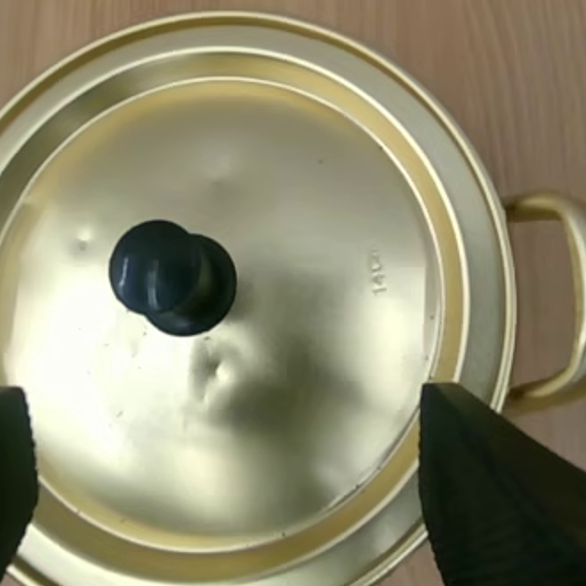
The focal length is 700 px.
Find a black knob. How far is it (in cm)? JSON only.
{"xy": [173, 275], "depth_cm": 16.1}
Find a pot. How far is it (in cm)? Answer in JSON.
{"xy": [221, 237], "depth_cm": 18.8}
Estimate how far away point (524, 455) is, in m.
0.086
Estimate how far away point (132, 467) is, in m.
0.181
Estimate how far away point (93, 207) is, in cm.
20.0
